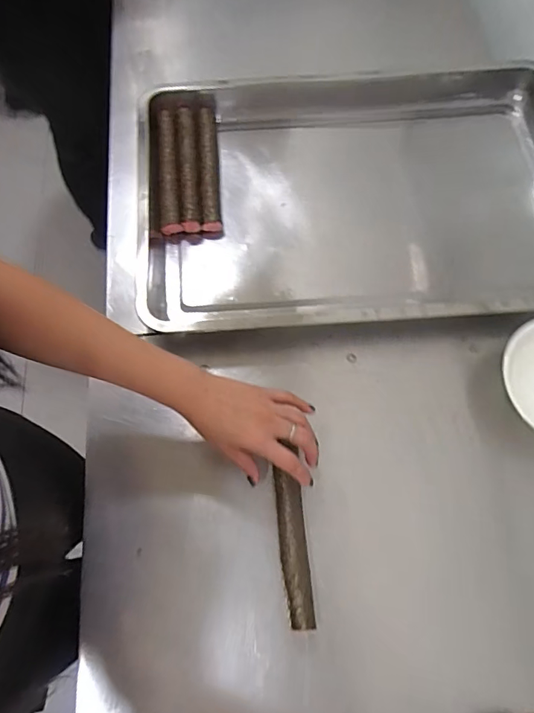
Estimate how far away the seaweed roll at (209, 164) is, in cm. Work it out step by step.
Endpoints: (205, 107), (212, 235)
Actual size ~ 18.0 cm
Size in pixels = sqrt((212 - 205)**2 + (235 - 107)**2) = 128 px
Focal length ~ 470 px
Depth = focal length * actual size / size in pixels = 470 * 18.0 / 128 = 66.1 cm
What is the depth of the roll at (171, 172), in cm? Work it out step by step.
Endpoints: (162, 109), (171, 235)
Actual size ~ 17.6 cm
Size in pixels = sqrt((171 - 162)**2 + (235 - 109)**2) = 126 px
Depth = focal length * actual size / size in pixels = 470 * 17.6 / 126 = 65.7 cm
